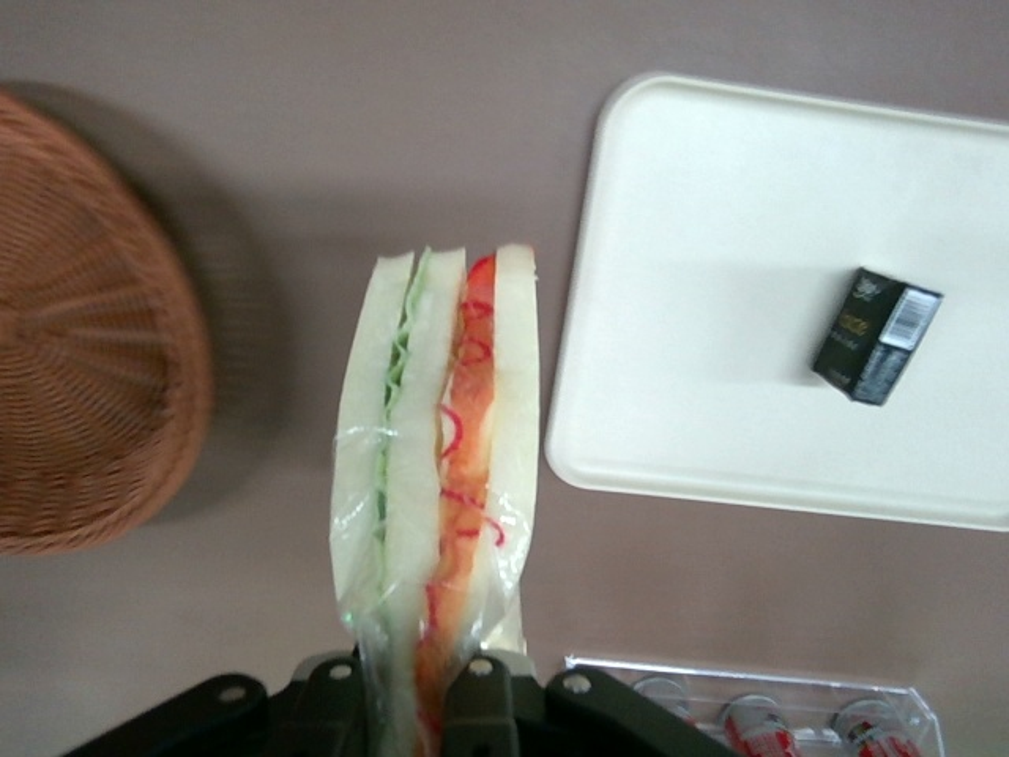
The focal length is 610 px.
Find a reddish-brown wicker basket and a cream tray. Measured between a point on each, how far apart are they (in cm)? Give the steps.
Reddish-brown wicker basket: pixel (79, 316), depth ≈ 38.1 cm
Cream tray: pixel (741, 237), depth ≈ 37.9 cm
Difference across the image ≈ 41.7 cm
Depth difference = 38.1 - 37.9 = 0.2 cm
Total distance = √(difference across the image² + depth difference²) = √(41.7² + 0.2²) = 41.7 cm
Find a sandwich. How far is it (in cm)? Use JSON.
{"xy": [443, 458], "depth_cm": 14.3}
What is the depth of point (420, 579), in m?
0.128
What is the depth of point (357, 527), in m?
0.137
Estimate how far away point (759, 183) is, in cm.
36.7
